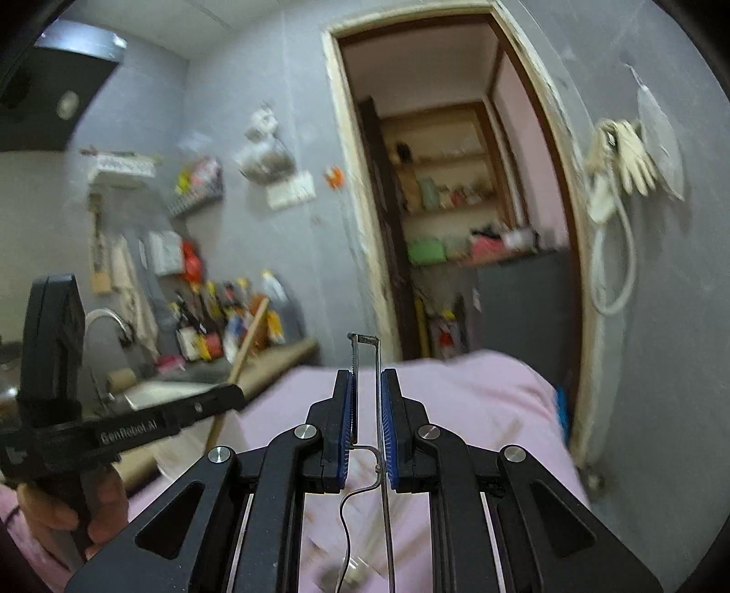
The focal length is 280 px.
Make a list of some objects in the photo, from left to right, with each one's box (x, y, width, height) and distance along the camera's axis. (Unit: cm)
- beige cloth: [110, 237, 49, 121]; 70.4 cm
- white plastic container: [261, 270, 41, 75]; 86.1 cm
- green plastic basket: [408, 239, 39, 26]; 194.2 cm

